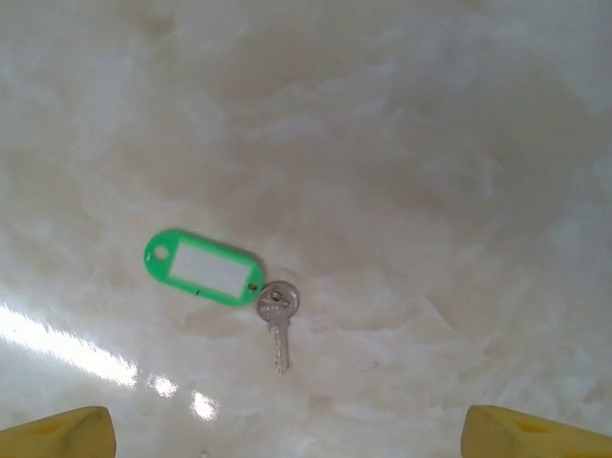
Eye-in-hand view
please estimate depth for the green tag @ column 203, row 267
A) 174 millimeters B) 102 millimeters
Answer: A
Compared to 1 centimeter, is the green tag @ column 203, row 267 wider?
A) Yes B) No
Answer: A
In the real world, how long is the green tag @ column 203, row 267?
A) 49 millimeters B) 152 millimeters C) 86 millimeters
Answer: A
